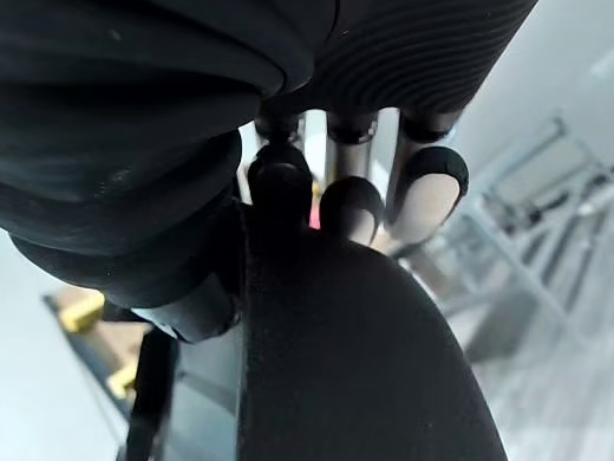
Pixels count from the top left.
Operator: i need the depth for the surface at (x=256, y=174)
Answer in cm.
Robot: The camera is 12.0 cm from the surface at (x=256, y=174).
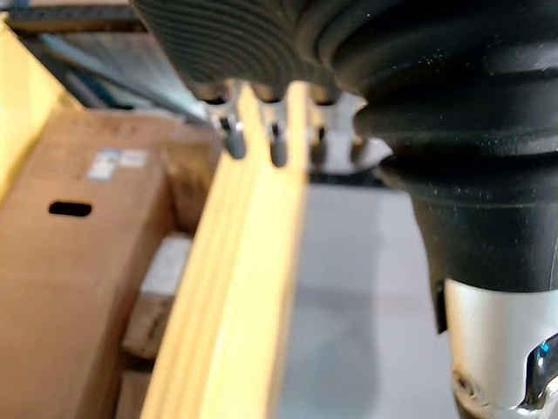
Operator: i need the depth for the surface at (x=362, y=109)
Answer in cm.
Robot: The camera is 6.9 cm from the surface at (x=362, y=109).
